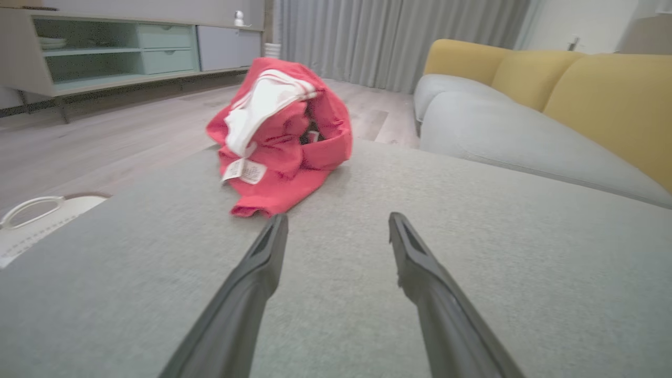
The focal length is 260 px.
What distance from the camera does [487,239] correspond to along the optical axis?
0.241 m

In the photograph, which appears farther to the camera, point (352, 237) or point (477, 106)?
point (477, 106)

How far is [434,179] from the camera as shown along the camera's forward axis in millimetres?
338

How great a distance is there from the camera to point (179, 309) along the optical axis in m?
0.164

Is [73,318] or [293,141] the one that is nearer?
[73,318]

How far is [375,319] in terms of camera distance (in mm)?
172

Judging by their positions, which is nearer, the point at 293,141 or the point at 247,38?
the point at 293,141

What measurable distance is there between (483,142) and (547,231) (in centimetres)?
45.8

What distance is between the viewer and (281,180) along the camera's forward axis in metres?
0.279

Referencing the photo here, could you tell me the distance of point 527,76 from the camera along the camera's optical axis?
1.646 metres

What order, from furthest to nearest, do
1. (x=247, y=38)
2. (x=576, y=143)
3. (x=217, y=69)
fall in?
(x=247, y=38) → (x=217, y=69) → (x=576, y=143)

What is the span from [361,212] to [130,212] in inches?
8.68

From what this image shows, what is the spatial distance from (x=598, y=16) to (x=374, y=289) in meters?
2.477

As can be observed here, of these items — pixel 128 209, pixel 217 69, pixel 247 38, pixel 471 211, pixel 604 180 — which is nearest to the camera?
pixel 128 209

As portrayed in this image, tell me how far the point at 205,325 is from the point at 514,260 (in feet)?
0.821

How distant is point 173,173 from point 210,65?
2.171 m

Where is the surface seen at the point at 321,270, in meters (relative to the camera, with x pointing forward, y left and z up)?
(0.199, 0.012, -0.054)

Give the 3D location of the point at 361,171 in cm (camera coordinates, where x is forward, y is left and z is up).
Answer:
(33.6, -3.3, 3.7)

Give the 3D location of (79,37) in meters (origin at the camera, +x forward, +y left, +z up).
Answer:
(1.350, 1.460, 0.928)

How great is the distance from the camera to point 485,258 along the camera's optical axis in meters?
0.222

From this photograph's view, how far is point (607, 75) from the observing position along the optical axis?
38.27 inches

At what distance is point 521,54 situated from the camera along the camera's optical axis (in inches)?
75.05

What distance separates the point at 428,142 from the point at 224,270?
0.991m
